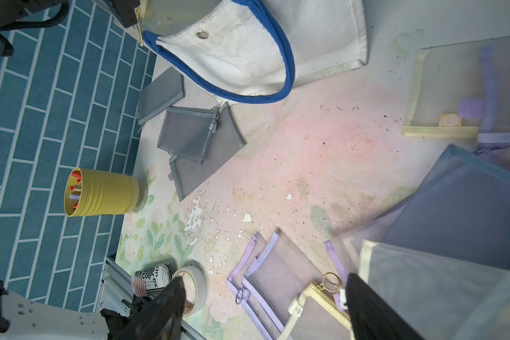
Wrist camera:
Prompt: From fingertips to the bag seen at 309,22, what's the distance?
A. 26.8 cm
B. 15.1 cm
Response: A

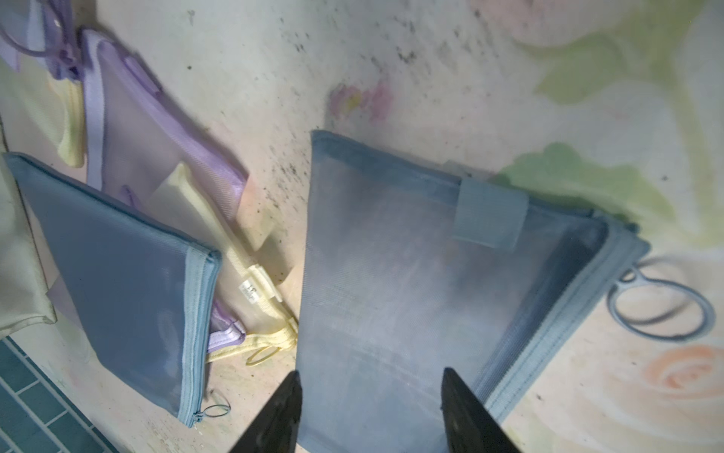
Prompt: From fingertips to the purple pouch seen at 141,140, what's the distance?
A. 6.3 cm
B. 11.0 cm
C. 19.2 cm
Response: C

